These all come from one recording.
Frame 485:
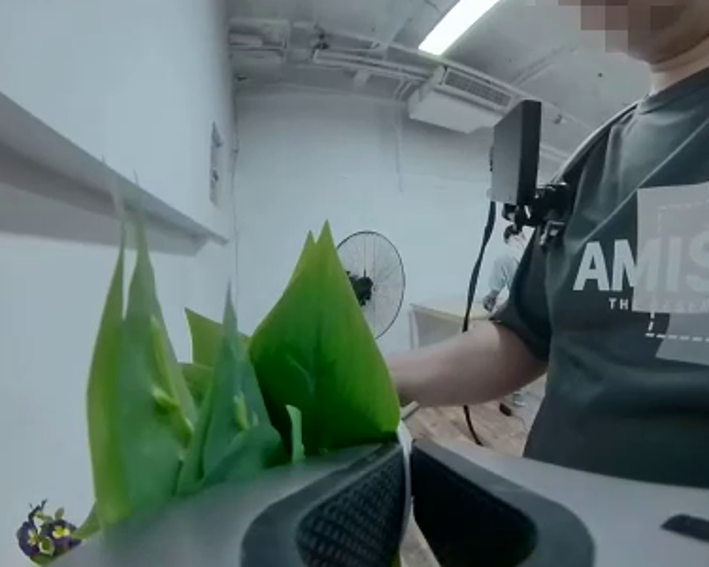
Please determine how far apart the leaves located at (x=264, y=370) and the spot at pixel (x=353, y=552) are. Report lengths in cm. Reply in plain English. approx 7.1 centimeters
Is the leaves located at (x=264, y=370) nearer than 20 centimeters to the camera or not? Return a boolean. true
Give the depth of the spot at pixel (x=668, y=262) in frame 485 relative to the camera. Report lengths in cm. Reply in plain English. I'd say 10.2 centimeters.
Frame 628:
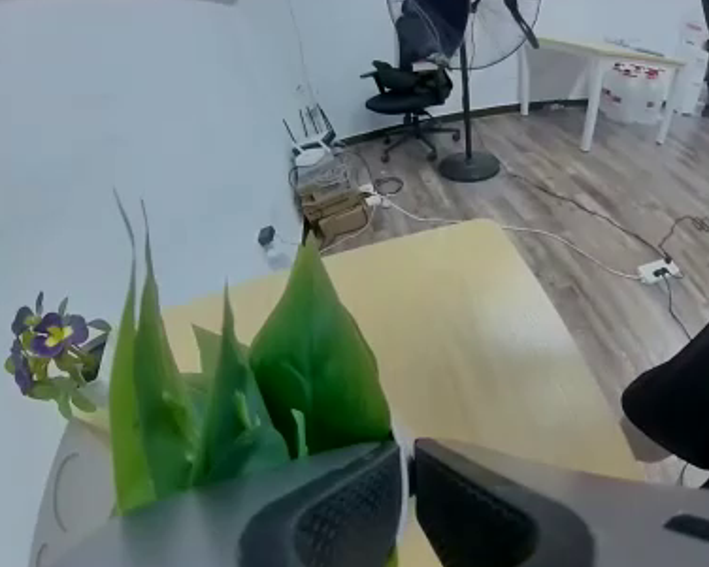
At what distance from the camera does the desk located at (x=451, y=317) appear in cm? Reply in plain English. Looks like 25.0 centimeters.
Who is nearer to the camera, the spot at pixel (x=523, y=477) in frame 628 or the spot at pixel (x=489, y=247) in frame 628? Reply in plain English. Should be the spot at pixel (x=523, y=477) in frame 628.
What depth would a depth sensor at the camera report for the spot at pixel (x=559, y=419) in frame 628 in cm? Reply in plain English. Looks like 16.4 centimeters.
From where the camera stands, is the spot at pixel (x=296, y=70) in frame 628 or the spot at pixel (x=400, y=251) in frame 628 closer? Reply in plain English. The spot at pixel (x=400, y=251) in frame 628 is the nearer one.
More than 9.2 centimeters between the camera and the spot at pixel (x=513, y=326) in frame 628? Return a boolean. true
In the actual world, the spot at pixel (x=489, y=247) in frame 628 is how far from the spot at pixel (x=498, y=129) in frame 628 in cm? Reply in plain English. About 239.4 centimeters, straight-line.
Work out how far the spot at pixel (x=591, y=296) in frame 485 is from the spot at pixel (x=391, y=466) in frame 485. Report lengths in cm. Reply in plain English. approx 17.0 centimeters
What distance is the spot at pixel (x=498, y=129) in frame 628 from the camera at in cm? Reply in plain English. The camera is 203.7 centimeters from the spot at pixel (x=498, y=129) in frame 628.
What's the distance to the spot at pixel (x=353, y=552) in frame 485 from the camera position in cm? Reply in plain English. That's 6.6 centimeters.
